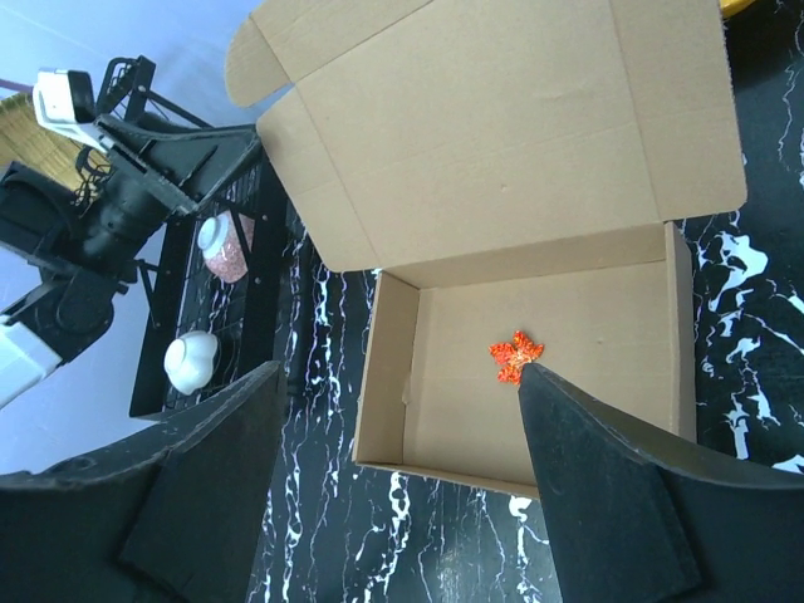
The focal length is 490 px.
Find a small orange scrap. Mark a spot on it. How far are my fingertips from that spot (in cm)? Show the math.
Where the fingertips would meet: pixel (401, 371), depth ~ 14.9 cm
Small orange scrap: pixel (511, 357), depth ~ 42.1 cm
Ahead = object depth - fingertip depth = 42.1 - 14.9 = 27.2 cm
Right of the fingertips ~ 9.1 cm
Down from the fingertips ~ 2.4 cm
Total distance = sqrt(ahead**2 + right**2 + down**2) = sqrt(27.2**2 + 9.1**2 + 2.4**2) = 28.8 cm
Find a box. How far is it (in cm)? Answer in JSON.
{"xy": [506, 156], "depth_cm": 34.7}
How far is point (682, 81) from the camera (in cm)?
25.6
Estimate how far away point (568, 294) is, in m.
0.41
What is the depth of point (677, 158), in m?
0.28
